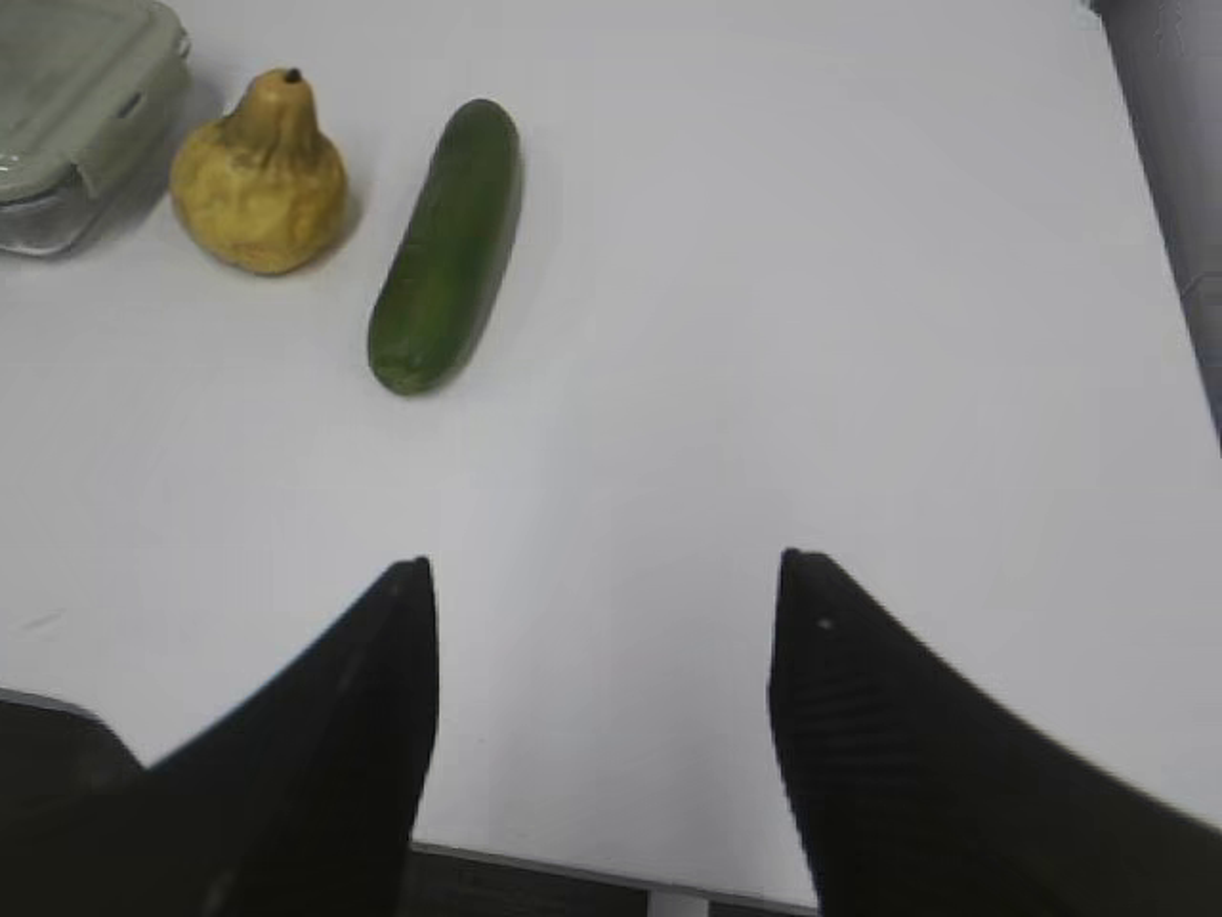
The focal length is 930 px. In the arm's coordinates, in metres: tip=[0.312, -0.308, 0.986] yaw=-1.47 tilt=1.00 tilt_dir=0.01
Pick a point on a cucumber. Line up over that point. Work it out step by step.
Cucumber: at (443, 241)
Where the gripper would land: (495, 863)
Error right in the image ≈ -0.036 m
Error up in the image ≈ 0.237 m
Image right, in the arm's axes = (cos(yaw), sin(yaw)) = (cos(-1.47), sin(-1.47)) = (0.101, -0.995)
Image up, in the arm's axes = (-sin(yaw), cos(yaw)) = (0.995, 0.101)
Move = error right × image right + error up × image up = -0.036 × (0.101, -0.995) + 0.237 × (0.995, 0.101) = (0.232, 0.060) m
New position = tip + move = (0.312, -0.308) + (0.232, 0.060) = (0.544, -0.248) m
Distance to move = √(0.232² + 0.060²) = 0.240 m
Lined up already (within 0.02 m)? 0.240 ≥ 0.02, so no
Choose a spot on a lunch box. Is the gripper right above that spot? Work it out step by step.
Lunch box: at (67, 115)
Where the gripper would land: (495, 863)
Error right in the image ≈ -0.192 m
Error up in the image ≈ 0.276 m
Image right, in the arm's axes = (cos(yaw), sin(yaw)) = (cos(-1.47), sin(-1.47)) = (0.101, -0.995)
Image up, in the arm's axes = (-sin(yaw), cos(yaw)) = (0.995, 0.101)
Move = error right × image right + error up × image up = -0.192 × (0.101, -0.995) + 0.276 × (0.995, 0.101) = (0.255, 0.219) m
New position = tip + move = (0.312, -0.308) + (0.255, 0.219) = (0.567, -0.089) m
Distance to move = √(0.255² + 0.219²) = 0.336 m
Lined up (within 0.02 m)? 0.336 ≥ 0.02, so no
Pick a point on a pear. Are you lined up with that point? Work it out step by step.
Pear: at (260, 176)
Where the gripper would land: (495, 863)
Error right in the image ≈ -0.111 m
Error up in the image ≈ 0.250 m
Image right, in the arm's axes = (cos(yaw), sin(yaw)) = (cos(-1.47), sin(-1.47)) = (0.101, -0.995)
Image up, in the arm's axes = (-sin(yaw), cos(yaw)) = (0.995, 0.101)
Move = error right × image right + error up × image up = -0.111 × (0.101, -0.995) + 0.250 × (0.995, 0.101) = (0.238, 0.136) m
New position = tip + move = (0.312, -0.308) + (0.238, 0.136) = (0.550, -0.172) m
Distance to move = √(0.238² + 0.136²) = 0.274 m
Lined up (within 0.02 m)? 0.274 ≥ 0.02, so no
